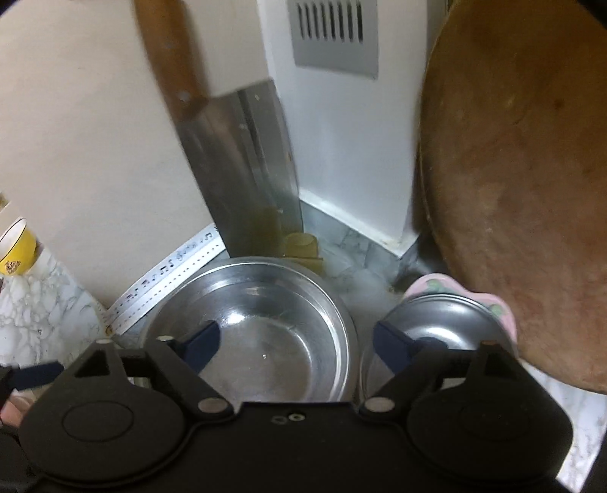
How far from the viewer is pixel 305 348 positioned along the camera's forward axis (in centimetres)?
25.4

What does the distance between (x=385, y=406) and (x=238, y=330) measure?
235 millimetres

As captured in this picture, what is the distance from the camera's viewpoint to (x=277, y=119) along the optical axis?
225 millimetres

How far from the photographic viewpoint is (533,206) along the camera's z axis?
0.402ft

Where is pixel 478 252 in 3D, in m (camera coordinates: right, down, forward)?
(0.134, -0.004, 0.179)

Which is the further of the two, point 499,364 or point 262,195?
point 262,195

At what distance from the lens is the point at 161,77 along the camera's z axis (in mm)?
146

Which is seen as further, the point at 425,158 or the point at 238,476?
the point at 425,158

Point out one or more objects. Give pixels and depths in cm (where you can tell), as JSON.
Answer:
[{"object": "small yellowish cup", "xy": [301, 246], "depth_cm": 28.4}, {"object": "smaller steel bowl", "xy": [444, 318], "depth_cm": 19.5}, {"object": "round wooden board", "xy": [512, 189], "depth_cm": 12.8}, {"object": "large steel bowl", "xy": [258, 322], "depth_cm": 27.6}, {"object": "cleaver", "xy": [242, 170], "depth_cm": 23.5}, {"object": "yellow cup", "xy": [17, 246]}]

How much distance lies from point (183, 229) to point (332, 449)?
0.239m

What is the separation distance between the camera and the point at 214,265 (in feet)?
0.855

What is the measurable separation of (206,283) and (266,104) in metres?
0.171

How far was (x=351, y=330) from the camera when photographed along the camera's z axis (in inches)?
8.06

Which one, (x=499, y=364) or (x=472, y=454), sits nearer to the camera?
(x=472, y=454)

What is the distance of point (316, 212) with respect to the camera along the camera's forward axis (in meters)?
0.299

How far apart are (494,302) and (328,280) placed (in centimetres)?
17.1

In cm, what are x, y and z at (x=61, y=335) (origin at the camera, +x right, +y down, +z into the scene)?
(-33.5, 11.0, 28.3)

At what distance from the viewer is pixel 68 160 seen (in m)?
0.135
